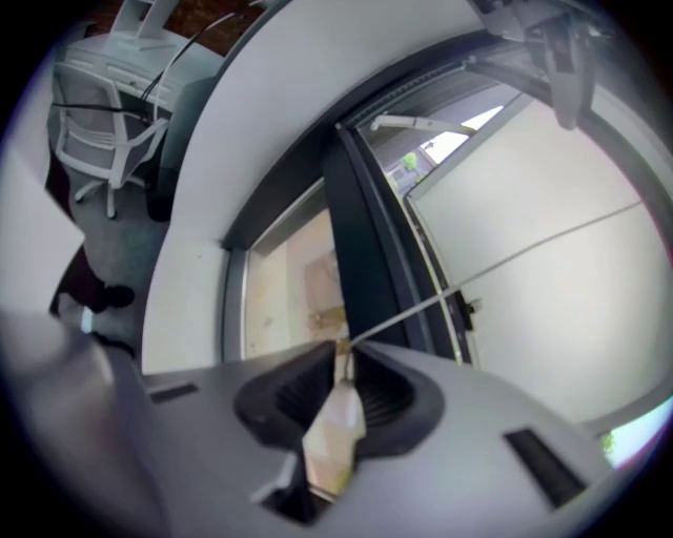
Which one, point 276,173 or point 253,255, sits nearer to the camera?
point 276,173

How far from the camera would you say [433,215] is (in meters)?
0.451

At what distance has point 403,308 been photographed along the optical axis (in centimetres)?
13.1

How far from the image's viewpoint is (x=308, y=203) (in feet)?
1.706

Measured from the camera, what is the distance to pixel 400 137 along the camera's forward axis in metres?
0.346

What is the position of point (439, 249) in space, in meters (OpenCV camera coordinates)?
(0.284, -0.044, 0.411)

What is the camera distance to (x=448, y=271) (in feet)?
1.248

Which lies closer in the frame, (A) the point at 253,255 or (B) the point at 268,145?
(B) the point at 268,145

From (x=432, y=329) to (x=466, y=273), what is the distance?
345mm

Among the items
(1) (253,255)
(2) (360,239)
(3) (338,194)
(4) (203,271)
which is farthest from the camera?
(1) (253,255)

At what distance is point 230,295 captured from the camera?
582 millimetres

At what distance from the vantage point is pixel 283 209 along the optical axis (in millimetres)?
529

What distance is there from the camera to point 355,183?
0.210 m

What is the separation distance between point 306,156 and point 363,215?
31.4cm

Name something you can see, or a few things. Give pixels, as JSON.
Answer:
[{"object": "thin cord", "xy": [493, 268]}, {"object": "office chair", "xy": [100, 136]}]

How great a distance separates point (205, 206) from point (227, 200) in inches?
3.67

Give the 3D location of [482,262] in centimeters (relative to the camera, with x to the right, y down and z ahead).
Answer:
(36.2, -0.7, 32.3)

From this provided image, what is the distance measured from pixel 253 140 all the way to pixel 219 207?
0.294 metres
